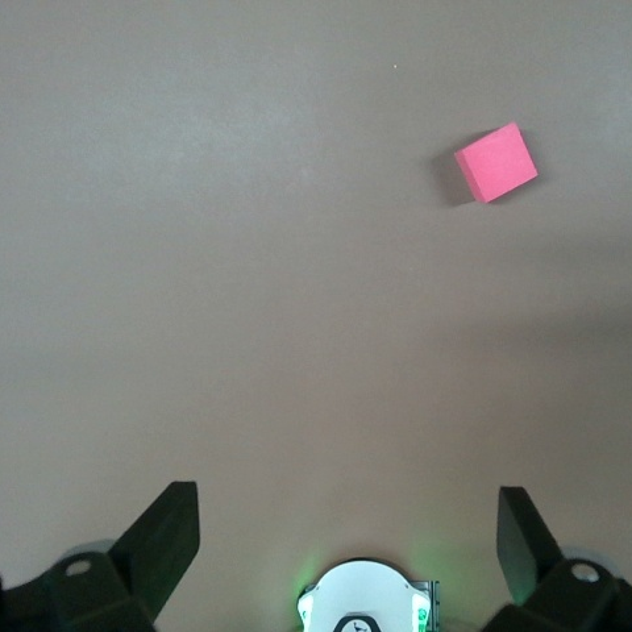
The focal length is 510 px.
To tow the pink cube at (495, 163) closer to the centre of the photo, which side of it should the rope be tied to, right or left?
left

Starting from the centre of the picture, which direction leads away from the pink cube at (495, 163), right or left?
left

